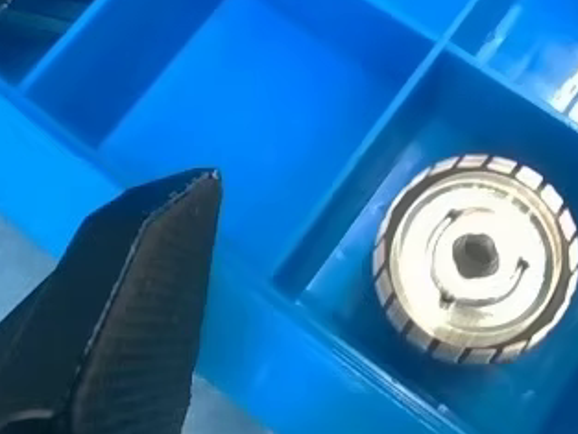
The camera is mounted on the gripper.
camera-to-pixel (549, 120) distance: 12.3 cm.
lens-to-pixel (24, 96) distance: 12.6 cm.
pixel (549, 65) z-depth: 14.9 cm.
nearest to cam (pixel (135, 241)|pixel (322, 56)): Pixel (135, 241).
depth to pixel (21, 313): 7.3 cm.
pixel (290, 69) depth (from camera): 15.7 cm.
